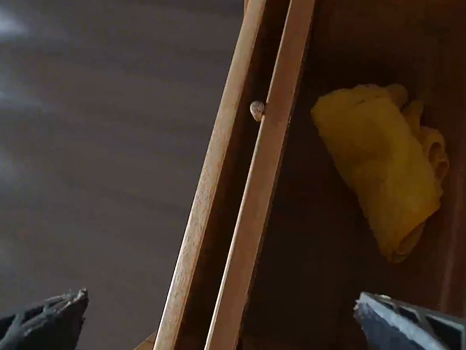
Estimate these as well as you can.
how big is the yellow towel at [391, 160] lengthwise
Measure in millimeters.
about 142 mm
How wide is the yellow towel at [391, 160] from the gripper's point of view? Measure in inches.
about 3.8 in
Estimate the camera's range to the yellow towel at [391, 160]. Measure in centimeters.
about 34.0 cm
